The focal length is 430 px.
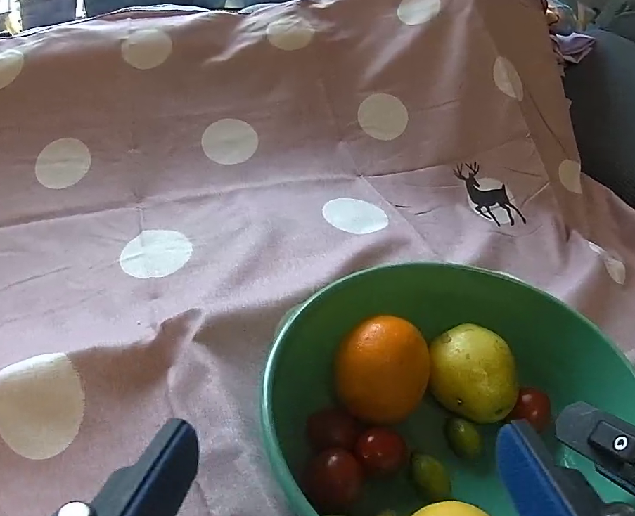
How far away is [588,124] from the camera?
1.940 feet

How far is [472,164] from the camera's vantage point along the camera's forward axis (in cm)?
52.9

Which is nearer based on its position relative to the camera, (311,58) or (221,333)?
(221,333)

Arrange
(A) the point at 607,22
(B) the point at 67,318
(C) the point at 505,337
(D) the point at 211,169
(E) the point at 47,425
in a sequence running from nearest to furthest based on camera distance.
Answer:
(E) the point at 47,425
(C) the point at 505,337
(B) the point at 67,318
(D) the point at 211,169
(A) the point at 607,22

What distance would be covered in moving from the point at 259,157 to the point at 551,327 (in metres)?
0.368

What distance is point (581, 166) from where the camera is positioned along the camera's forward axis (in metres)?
0.579

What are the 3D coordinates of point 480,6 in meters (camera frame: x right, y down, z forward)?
(0.221, -0.370, 0.512)

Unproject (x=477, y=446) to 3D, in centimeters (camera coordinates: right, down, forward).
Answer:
(9.2, 10.7, 21.8)

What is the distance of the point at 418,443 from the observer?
231 mm

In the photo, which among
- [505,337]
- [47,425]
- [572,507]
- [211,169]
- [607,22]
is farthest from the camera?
[607,22]

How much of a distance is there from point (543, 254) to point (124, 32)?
596mm

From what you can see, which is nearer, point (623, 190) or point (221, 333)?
point (221, 333)

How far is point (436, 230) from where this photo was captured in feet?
1.450

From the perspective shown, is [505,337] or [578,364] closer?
[578,364]

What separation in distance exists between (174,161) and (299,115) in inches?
6.57

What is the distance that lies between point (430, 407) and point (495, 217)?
1.046 ft

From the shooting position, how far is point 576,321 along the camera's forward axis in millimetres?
224

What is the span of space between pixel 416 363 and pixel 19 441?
0.242m

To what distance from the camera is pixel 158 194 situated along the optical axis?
16.99 inches

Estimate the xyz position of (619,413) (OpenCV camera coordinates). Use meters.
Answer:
(0.168, 0.083, 0.186)

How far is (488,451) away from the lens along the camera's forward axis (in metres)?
0.227

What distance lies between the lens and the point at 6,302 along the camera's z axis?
29.3 centimetres

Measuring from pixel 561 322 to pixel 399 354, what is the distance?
10.7 cm
